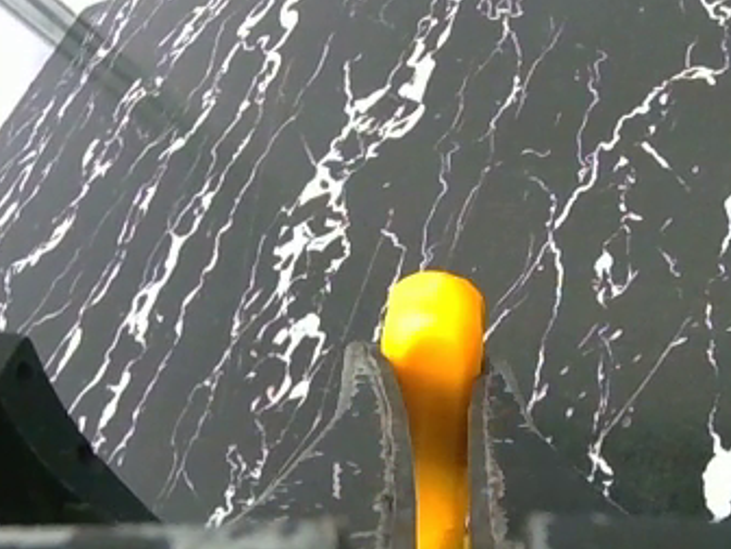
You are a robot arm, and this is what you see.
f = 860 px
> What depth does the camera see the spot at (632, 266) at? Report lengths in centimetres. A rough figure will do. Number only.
27
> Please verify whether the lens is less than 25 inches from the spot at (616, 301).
Yes
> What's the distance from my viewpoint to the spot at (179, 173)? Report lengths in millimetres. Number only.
516
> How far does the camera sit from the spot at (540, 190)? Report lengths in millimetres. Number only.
313
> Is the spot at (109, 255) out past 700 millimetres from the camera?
No
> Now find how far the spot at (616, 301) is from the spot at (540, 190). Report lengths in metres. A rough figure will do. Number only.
0.07
